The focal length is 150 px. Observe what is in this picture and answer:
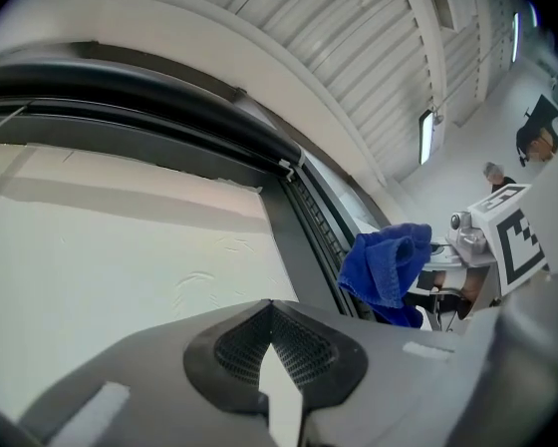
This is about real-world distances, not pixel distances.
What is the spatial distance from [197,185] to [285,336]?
0.219 meters

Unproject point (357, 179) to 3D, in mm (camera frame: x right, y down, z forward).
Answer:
(1103, -629, 1982)

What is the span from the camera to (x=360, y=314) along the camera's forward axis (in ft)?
0.490

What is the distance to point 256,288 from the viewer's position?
0.555 feet

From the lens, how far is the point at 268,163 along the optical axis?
8.66 inches

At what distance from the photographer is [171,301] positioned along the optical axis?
0.340ft

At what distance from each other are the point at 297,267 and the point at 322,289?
4.6 centimetres

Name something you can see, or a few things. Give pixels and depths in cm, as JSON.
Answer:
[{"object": "cloth", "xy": [386, 268], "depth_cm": 10.5}]

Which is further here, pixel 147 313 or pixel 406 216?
pixel 406 216

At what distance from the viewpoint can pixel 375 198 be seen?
7.768ft

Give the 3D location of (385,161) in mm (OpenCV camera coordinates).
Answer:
(1791, -1056, 2188)

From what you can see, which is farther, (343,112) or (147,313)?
(343,112)

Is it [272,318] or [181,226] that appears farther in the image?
[181,226]

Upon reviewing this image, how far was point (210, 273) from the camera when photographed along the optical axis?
0.474 feet

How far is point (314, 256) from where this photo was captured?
0.638ft

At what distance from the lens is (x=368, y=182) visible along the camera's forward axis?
83.34 inches

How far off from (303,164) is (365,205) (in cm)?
183.3

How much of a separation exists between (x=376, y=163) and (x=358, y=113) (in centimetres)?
77.3
